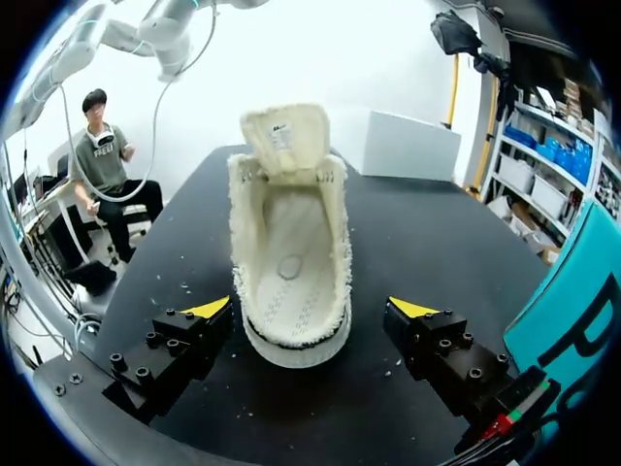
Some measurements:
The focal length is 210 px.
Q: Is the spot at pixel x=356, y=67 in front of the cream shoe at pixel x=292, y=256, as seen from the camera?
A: nope
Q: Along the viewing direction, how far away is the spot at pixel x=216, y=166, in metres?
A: 0.46 m
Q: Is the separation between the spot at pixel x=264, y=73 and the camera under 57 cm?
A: nope
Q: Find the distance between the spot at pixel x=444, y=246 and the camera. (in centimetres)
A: 23 cm
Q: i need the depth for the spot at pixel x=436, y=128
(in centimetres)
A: 38 cm
